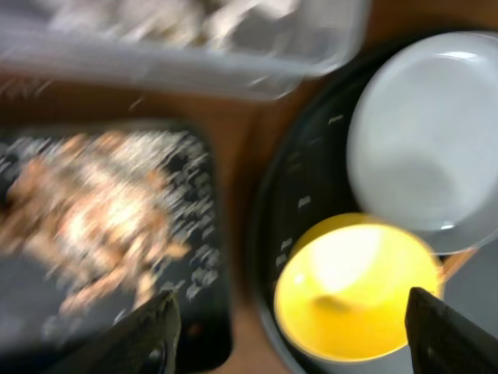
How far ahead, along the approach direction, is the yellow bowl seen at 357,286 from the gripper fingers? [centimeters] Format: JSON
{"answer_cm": 15.7}
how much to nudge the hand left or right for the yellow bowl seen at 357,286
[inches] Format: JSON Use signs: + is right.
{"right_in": 2.2}
